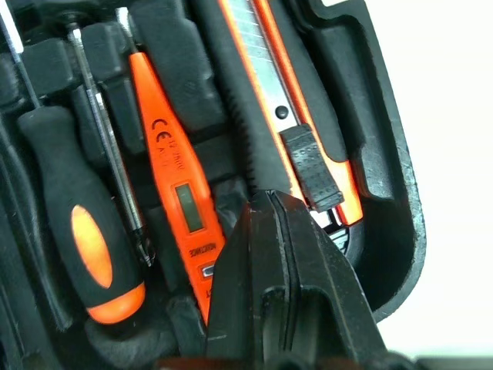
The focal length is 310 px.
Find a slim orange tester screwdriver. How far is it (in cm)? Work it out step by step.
Location: (174, 169)
Opposite edges: (152, 169), (195, 153)
Size in pixels = √((195 − 152)² + (169 − 153)²) = 46 px
Actual size ≈ 1.5 cm
Distance from the camera = focal length × actual size ÷ size in pixels = 310 × 1.5 ÷ 46 = 10.1 cm
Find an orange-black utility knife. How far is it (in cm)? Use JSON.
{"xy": [289, 99], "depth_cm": 10.5}
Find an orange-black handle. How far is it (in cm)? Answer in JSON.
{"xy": [85, 231], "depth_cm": 10.4}
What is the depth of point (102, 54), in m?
0.11
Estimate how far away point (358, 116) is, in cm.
10.4
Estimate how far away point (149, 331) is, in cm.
11.1
